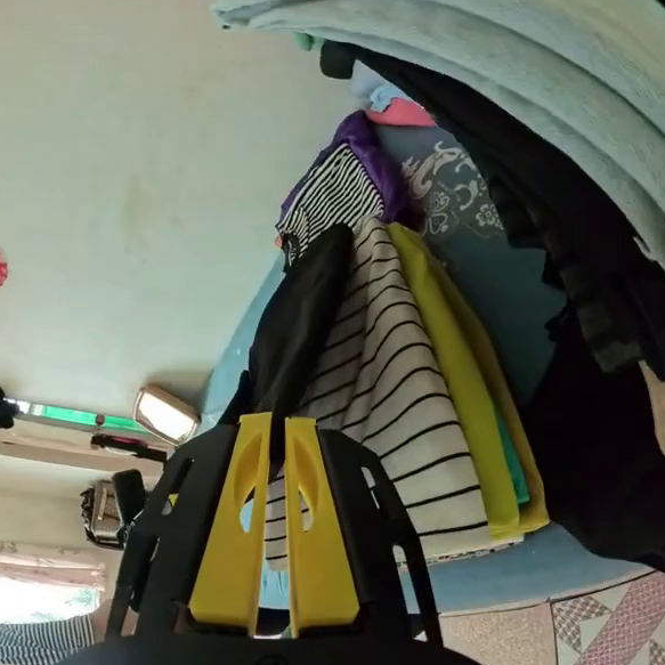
What is the distance between the camera and the spot at pixel (x=227, y=311) (m)? Return JSON.
=> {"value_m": 1.38}
How far off is the spot at pixel (x=144, y=444) from the spot at pixel (x=54, y=220) (m)? Return JSON.
=> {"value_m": 1.66}
Now determine: the spot at pixel (x=144, y=444) or the spot at pixel (x=54, y=220), which is farther from the camera? Return JSON.
=> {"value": "spot at pixel (x=144, y=444)"}
Tell me whether the spot at pixel (x=71, y=234) is closer to the camera than the spot at pixel (x=65, y=476). Return JSON.
=> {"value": true}
the depth at the spot at pixel (x=80, y=299) (m)? Return JSON.
=> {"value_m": 1.11}
distance camera the spot at pixel (x=184, y=286)
Answer in m. Return JSON.
=> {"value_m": 1.23}
